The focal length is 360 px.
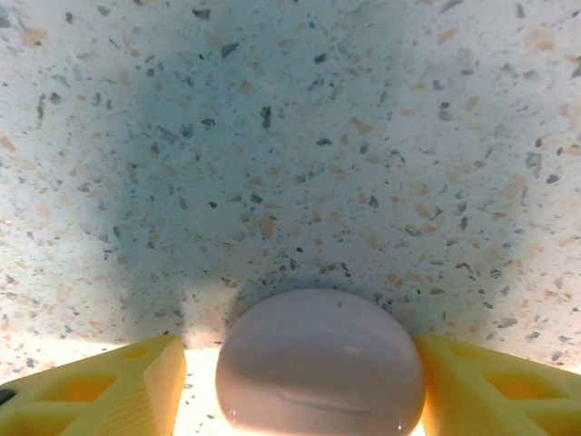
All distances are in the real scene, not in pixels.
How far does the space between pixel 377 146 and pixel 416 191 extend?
13 millimetres

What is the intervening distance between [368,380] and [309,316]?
0.018 meters

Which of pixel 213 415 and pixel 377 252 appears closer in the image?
pixel 377 252

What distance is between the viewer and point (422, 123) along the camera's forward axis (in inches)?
2.75

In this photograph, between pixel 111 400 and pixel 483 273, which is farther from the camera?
pixel 483 273

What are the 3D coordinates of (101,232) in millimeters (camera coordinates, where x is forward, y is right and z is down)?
(85, -46, 3)

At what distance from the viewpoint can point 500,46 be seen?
0.064 meters

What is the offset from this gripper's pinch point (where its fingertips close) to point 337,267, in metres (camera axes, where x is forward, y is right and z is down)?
(-0.009, 0.009, -0.024)

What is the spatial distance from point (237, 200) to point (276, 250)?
0.049 feet

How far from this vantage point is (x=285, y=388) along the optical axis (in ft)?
0.249

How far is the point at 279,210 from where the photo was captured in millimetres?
80

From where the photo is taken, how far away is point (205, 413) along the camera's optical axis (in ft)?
0.356

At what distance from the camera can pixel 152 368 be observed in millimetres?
75

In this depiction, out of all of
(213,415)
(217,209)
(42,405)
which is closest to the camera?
(42,405)

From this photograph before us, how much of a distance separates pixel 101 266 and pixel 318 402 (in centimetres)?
6.2

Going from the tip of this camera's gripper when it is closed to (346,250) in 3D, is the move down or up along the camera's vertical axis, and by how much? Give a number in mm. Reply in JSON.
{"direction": "up", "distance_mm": 28}

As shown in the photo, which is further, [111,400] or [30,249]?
[30,249]

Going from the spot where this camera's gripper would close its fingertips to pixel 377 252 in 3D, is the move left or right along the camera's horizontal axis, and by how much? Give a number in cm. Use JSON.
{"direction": "right", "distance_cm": 1.8}

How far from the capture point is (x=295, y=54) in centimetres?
6.7

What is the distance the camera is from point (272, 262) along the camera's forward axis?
0.085 m

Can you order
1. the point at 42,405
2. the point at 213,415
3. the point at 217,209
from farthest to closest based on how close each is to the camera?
the point at 213,415 → the point at 217,209 → the point at 42,405

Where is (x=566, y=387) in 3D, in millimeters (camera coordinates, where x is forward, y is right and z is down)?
(63, 49, 30)

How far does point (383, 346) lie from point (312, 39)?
6.2cm

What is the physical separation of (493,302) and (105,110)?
0.321 ft

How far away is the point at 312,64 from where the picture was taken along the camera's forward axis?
0.067 m

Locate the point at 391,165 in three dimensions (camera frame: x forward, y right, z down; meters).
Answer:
(0.074, 0.021, -0.012)

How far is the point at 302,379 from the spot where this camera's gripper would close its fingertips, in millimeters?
18
